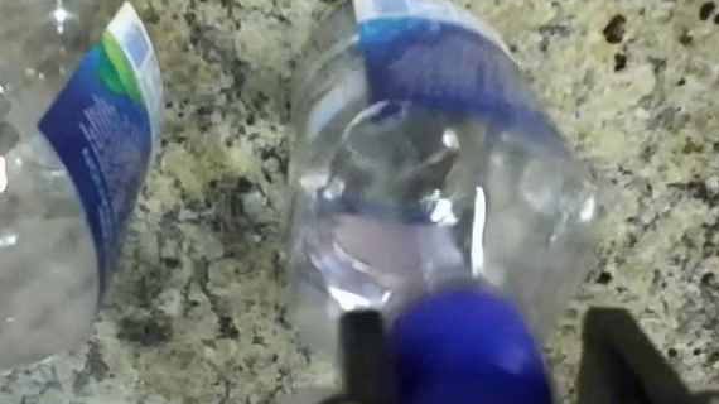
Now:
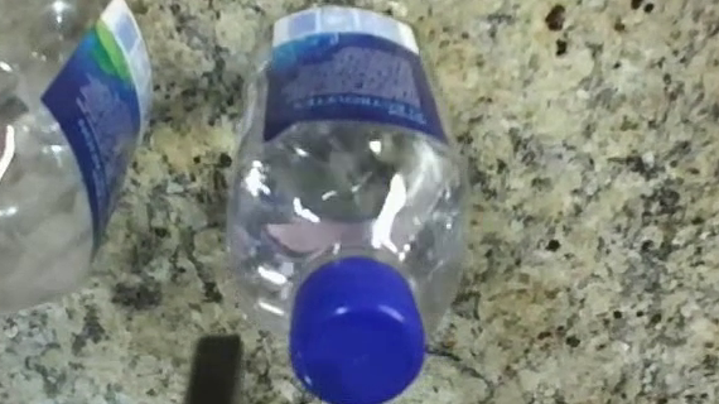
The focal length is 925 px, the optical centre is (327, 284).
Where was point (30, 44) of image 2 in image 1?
[28, 57]
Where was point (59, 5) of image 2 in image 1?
[61, 14]
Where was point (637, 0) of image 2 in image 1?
[706, 10]
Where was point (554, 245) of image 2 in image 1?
[605, 278]
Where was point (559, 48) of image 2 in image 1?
[617, 63]
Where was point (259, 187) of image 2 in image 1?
moved
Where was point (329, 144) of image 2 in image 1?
moved
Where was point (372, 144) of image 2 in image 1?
moved
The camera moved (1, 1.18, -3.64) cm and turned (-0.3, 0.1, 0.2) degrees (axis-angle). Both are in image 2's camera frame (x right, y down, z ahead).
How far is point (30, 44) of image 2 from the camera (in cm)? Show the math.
In image 1: (28, 57)
Lens distortion: small
With the camera's turn undone = (28, 57) rotated by (0.3, -0.1, -0.2) degrees = (25, 53)
Parallax in y = 53 - 44 = 9 px, too small to triangulate
Estimated depth ≈ 25.2 cm
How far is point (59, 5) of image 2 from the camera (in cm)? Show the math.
In image 1: (61, 14)
Lens distortion: small
With the camera's turn undone = (61, 14) rotated by (0.3, -0.1, -0.2) degrees = (58, 10)
Parallax in y = 10 - 5 = 5 px, too small to triangulate
Estimated depth ≈ 29.3 cm
